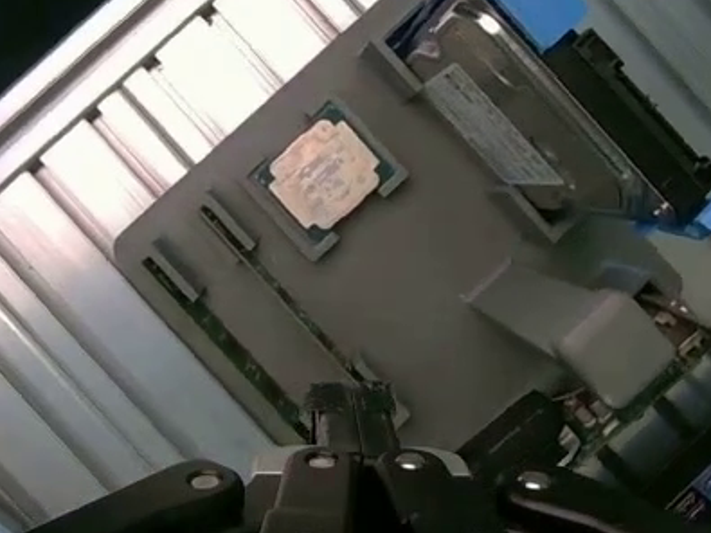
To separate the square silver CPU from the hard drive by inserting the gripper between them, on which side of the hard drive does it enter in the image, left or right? left
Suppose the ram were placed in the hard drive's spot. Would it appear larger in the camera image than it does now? yes
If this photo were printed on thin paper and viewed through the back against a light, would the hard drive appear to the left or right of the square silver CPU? left
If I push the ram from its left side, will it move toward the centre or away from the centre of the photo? toward the centre
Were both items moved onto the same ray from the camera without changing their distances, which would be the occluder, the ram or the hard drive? the hard drive
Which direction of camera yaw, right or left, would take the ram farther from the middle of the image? right
